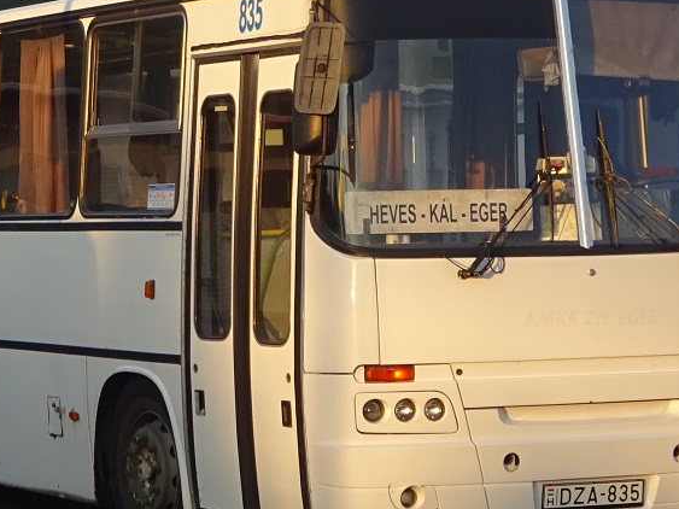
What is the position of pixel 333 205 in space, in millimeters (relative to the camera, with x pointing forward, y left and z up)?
(9080, 27, 222)

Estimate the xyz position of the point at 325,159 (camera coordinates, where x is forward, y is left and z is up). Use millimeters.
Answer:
(9077, 65, 430)

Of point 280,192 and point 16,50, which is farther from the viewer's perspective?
point 16,50

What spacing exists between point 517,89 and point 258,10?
1.34 metres

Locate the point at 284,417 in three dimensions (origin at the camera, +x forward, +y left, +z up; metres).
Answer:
(9.18, 0.25, -0.75)

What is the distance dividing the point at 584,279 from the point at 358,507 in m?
1.49

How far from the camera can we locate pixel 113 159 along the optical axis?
10751 mm

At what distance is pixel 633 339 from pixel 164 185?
2.55 meters

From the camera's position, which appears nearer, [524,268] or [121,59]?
[524,268]

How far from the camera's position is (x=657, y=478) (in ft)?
30.4

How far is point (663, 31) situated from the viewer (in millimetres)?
9734

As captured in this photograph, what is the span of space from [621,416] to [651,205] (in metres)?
1.01

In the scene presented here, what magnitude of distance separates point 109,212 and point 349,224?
6.92ft

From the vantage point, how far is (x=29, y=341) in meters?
11.4

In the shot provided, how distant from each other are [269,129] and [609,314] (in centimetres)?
181

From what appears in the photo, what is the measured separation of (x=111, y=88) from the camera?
10827mm

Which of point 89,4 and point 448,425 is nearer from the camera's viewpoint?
point 448,425

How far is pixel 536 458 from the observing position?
355 inches

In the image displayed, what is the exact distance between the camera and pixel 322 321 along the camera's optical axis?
8988 millimetres

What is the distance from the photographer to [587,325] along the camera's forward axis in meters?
9.22

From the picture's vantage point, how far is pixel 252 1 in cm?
973
